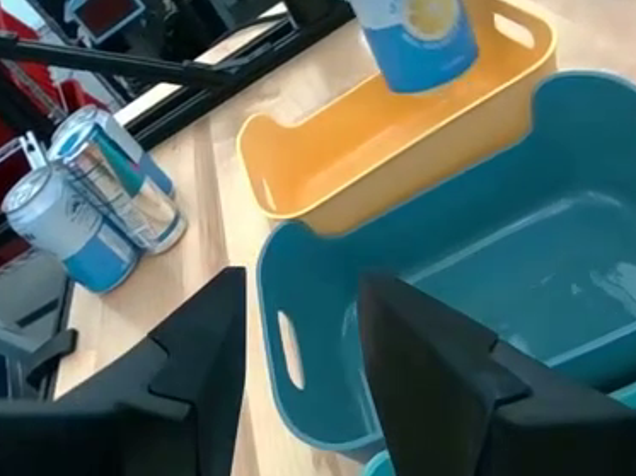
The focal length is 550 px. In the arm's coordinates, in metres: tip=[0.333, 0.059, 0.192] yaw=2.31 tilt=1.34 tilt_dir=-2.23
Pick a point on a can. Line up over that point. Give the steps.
Can: at (53, 217)
Where the gripper would land: below the picture
Error right in the picture ≈ -0.274 m
Error up in the picture ≈ 0.281 m
Picture right, in the arm's axes = (cos(yaw), sin(yaw)) = (cos(2.31), sin(2.31)) = (-0.674, 0.739)
Picture up, in the arm's axes = (-sin(yaw), cos(yaw)) = (-0.739, -0.674)
Move = error right × picture right + error up × picture up = -0.274 × (-0.674, 0.739) + 0.281 × (-0.739, -0.674) = (-0.023, -0.392) m
Target = tip + move = (0.333, 0.059) + (-0.023, -0.392) = (0.310, -0.333) m
Length of the move = √((-0.023)² + (-0.392)²) = 0.393 m
Lined up to begin with (within 0.02 m)? 0.393 ≥ 0.02, so no
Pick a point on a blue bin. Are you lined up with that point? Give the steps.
Blue bin: at (607, 260)
Where the gripper would land: below the picture
Error right in the picture ≈ 0.073 m
Error up in the picture ≈ 0.127 m
Picture right, in the arm's axes = (cos(yaw), sin(yaw)) = (cos(2.31), sin(2.31)) = (-0.674, 0.739)
Picture up, in the arm's axes = (-sin(yaw), cos(yaw)) = (-0.739, -0.674)
Move = error right × picture right + error up × picture up = 0.073 × (-0.674, 0.739) + 0.127 × (-0.739, -0.674) = (-0.143, -0.032) m
Target = tip + move = (0.333, 0.059) + (-0.143, -0.032) = (0.190, 0.027) m
Length of the move = √((-0.143)² + (-0.032)²) = 0.147 m
Lined up (within 0.02 m)? 0.147 ≥ 0.02, so no
